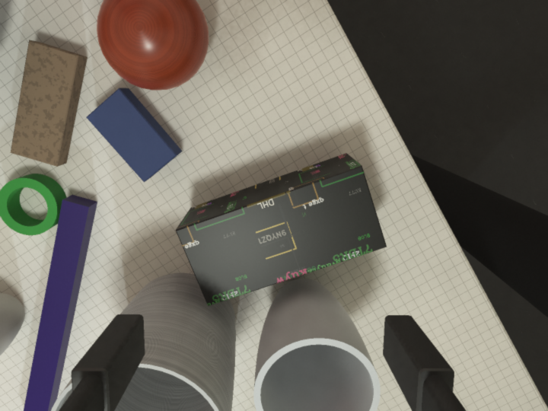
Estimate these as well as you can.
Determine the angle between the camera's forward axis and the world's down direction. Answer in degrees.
14

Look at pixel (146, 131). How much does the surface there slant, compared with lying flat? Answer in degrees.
0

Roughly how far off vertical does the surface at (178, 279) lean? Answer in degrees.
4

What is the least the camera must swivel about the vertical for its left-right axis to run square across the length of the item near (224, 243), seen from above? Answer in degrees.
73

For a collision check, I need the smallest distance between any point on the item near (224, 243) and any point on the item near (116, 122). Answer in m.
0.040

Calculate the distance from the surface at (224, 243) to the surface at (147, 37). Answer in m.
0.142

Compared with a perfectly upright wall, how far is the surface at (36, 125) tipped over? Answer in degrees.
90

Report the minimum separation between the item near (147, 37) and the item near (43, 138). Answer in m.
0.028

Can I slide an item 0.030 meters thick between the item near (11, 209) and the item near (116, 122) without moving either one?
Yes.

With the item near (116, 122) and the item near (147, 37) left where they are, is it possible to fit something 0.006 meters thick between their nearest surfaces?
Yes.

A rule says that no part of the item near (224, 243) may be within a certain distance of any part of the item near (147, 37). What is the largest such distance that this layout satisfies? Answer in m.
0.092

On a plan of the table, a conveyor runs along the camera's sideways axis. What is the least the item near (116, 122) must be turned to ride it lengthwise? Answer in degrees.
51

